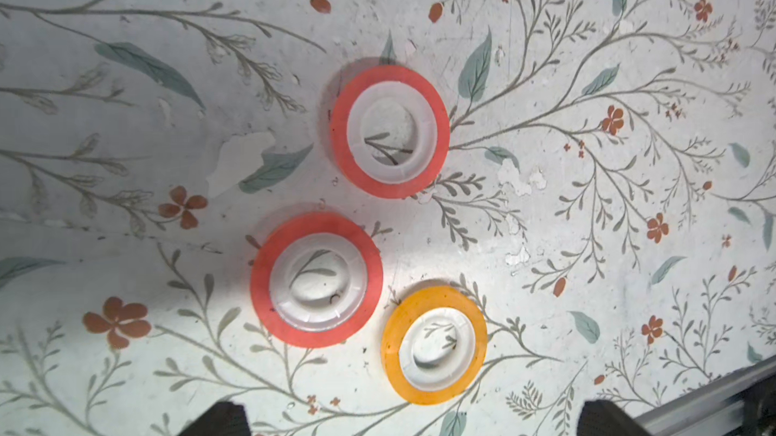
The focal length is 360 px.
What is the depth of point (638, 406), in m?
0.24
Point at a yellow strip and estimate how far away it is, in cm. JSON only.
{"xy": [428, 299], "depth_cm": 17.3}
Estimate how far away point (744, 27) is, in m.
0.23
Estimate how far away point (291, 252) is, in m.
0.15
